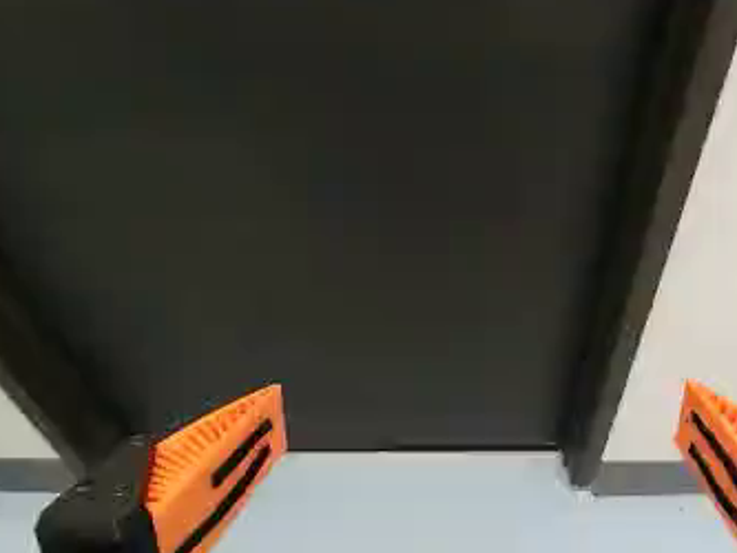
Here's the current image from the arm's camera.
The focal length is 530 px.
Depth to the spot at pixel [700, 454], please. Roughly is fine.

15 centimeters.

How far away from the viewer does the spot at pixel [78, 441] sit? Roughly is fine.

About 109 centimeters.

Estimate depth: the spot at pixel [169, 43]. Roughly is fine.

Roughly 67 centimeters.

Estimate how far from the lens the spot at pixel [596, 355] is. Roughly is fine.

It's roughly 82 centimeters from the lens.

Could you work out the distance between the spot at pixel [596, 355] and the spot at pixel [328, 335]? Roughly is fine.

Roughly 46 centimeters.

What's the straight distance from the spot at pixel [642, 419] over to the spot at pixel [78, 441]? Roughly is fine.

Around 104 centimeters, point to point.

